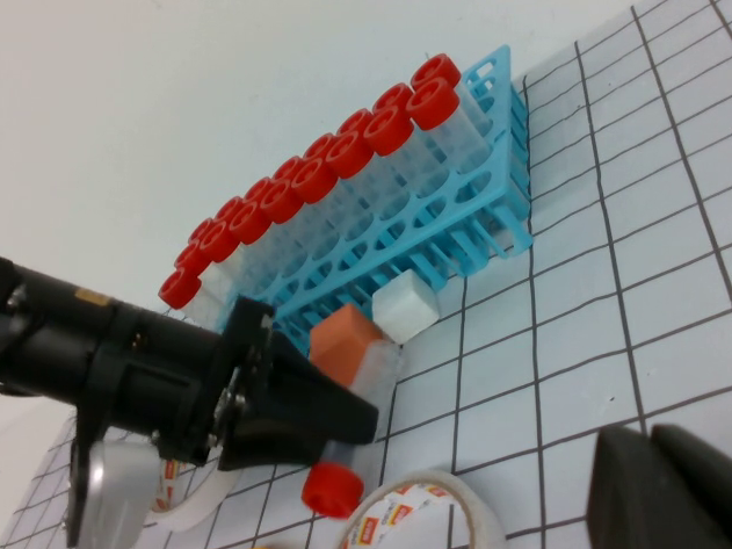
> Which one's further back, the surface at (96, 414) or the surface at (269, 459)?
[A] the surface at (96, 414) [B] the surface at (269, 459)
B
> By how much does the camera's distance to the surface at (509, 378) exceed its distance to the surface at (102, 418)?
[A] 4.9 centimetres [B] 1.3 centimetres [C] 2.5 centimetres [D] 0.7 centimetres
A
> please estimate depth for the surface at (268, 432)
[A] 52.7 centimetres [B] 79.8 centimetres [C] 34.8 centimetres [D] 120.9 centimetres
C
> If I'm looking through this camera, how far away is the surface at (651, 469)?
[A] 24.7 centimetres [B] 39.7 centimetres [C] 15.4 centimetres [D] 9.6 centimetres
D
